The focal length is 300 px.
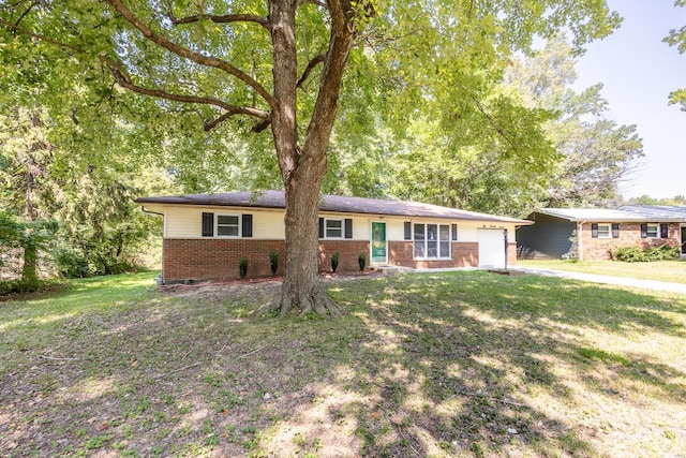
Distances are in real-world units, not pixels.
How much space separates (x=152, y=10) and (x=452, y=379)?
786cm

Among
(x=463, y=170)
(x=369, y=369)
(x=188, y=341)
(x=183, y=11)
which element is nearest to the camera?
(x=369, y=369)

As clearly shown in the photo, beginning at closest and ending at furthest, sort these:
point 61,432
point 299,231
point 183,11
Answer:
point 61,432, point 299,231, point 183,11

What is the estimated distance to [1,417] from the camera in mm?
2898

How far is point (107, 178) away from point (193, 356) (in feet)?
22.9

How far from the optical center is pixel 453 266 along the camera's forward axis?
15.5 metres

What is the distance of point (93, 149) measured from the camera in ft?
22.2

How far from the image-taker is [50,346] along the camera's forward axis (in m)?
4.61

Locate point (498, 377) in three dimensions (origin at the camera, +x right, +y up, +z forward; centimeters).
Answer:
(181, -172, 355)

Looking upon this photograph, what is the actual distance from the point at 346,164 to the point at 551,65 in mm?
25426

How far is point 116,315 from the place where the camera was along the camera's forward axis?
617 cm

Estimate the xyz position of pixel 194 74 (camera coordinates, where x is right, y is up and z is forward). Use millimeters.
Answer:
(-3871, 4025, 7953)

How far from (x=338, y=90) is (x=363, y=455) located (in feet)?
17.3

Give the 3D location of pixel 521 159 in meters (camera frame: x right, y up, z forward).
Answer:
(4.18, 1.63, 7.14)

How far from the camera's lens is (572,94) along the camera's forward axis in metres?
26.8

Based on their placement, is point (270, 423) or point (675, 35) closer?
point (270, 423)

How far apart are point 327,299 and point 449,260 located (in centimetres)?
1102

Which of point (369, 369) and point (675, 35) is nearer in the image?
point (369, 369)

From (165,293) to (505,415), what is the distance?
27.9 feet

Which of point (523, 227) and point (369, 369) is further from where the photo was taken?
point (523, 227)

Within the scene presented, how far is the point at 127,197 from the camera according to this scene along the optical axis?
16.1 metres

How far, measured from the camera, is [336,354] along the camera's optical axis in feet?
13.4

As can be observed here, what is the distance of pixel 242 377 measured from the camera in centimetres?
358
